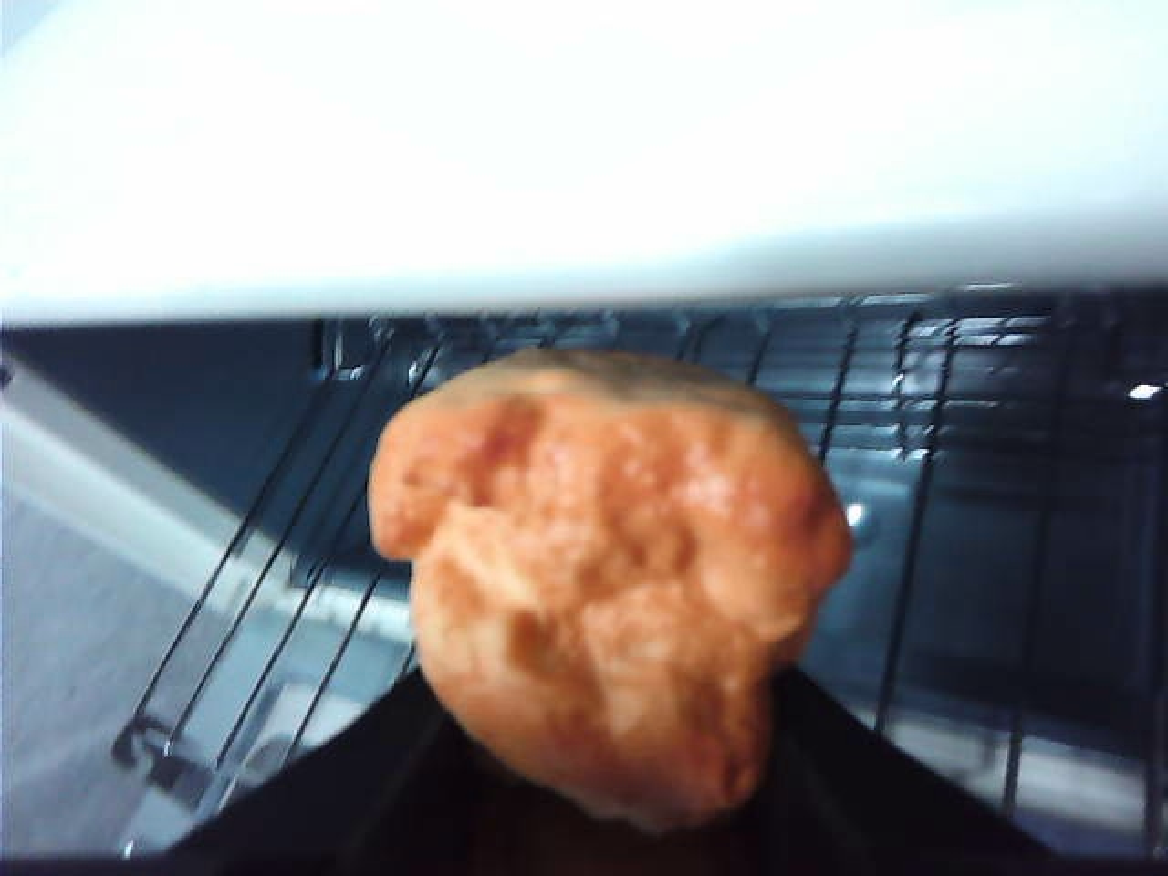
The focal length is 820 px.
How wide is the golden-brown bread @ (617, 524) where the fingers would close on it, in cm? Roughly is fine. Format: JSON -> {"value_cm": 5}
